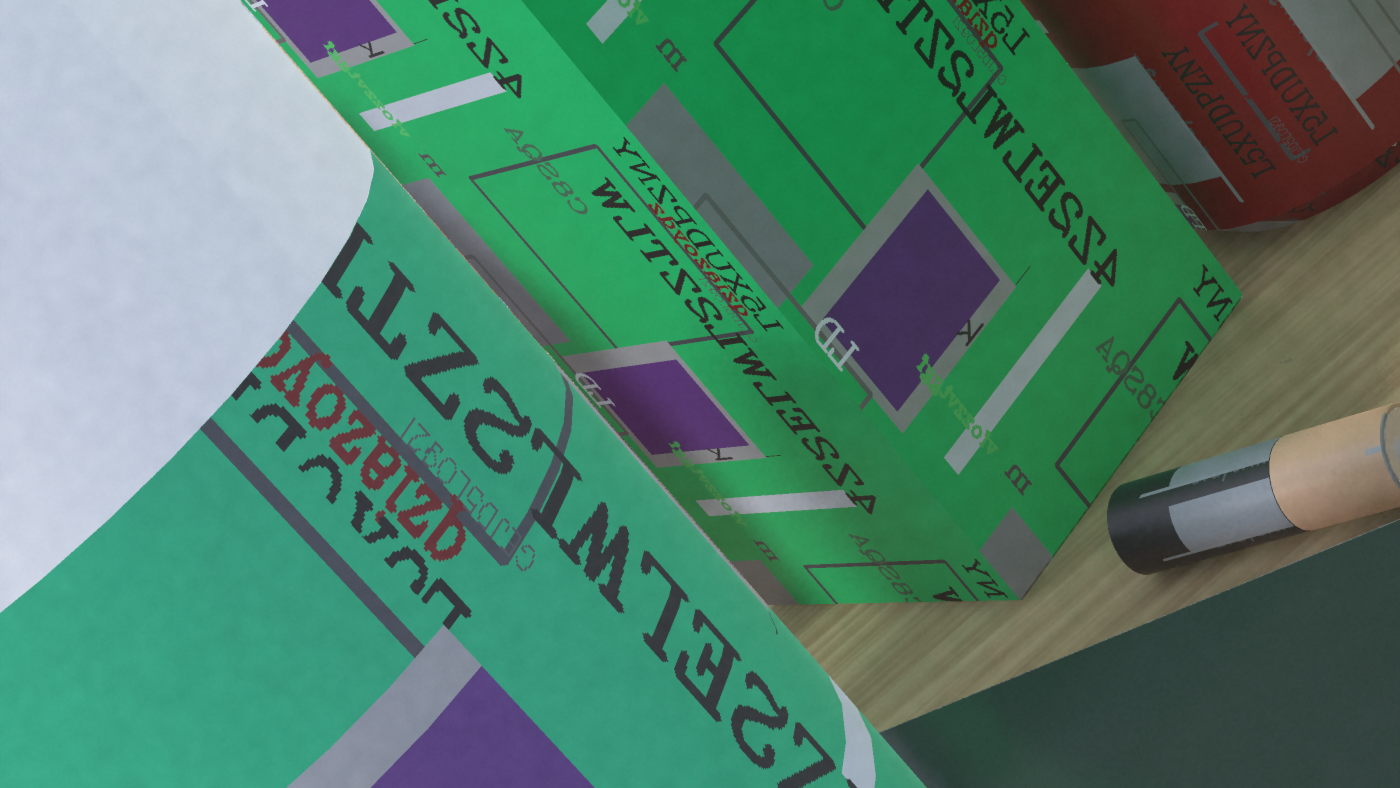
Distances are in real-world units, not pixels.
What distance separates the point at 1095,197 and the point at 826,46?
0.187 feet

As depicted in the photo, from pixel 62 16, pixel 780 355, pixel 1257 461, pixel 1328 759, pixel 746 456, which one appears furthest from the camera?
pixel 746 456

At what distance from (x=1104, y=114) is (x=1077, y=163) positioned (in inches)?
0.41

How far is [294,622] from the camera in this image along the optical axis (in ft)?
0.911

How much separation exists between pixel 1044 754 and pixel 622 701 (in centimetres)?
15.4

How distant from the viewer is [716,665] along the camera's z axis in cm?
30.8

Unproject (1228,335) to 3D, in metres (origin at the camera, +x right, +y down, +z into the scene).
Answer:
(0.088, -0.010, 0.518)

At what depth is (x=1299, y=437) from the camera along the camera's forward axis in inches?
17.59

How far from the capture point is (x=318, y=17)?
1.614 ft

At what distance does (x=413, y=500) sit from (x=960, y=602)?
23.4 cm

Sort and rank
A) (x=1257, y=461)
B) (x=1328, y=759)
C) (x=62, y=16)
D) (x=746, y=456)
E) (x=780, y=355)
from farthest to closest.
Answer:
1. (x=746, y=456)
2. (x=780, y=355)
3. (x=1257, y=461)
4. (x=1328, y=759)
5. (x=62, y=16)

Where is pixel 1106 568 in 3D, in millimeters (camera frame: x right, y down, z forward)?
(63, 27, 485)

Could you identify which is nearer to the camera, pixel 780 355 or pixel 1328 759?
pixel 1328 759

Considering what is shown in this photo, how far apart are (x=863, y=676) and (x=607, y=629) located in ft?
0.712

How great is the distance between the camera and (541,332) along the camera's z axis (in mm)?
527

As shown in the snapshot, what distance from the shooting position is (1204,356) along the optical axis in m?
0.518

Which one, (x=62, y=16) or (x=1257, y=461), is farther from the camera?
(x=1257, y=461)

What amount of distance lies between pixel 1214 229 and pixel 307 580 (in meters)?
0.291

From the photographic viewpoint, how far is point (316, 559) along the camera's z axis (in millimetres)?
279

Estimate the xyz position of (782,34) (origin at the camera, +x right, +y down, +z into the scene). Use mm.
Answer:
(13, -55, 476)

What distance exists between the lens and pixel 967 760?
45.1 centimetres

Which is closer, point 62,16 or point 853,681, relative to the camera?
point 62,16

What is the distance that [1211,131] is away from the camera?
1.706 feet
